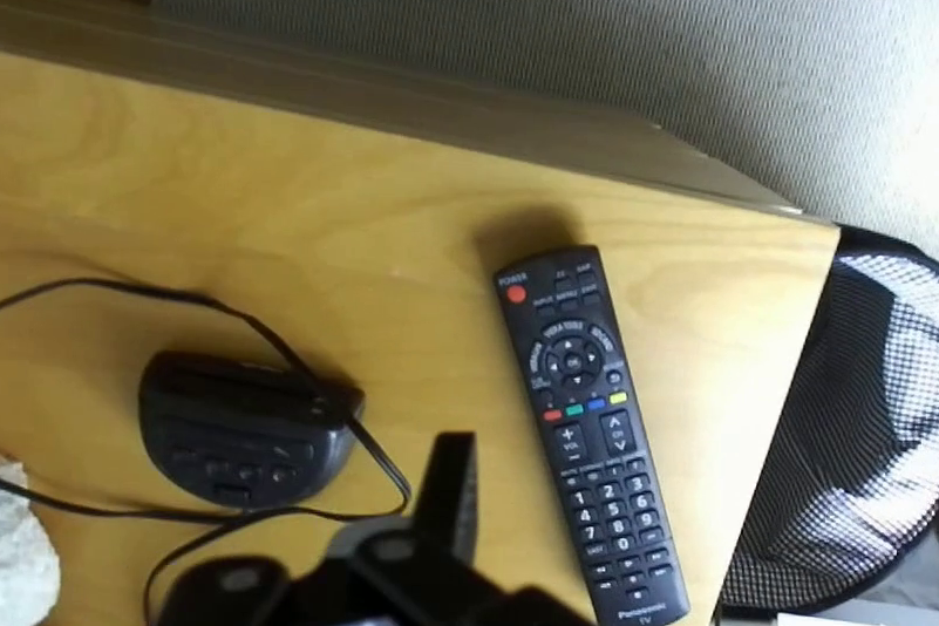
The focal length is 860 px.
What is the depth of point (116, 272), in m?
0.406
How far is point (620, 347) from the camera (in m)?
0.399
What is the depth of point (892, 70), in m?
1.087
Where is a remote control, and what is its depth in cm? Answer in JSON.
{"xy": [592, 439], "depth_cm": 41.4}
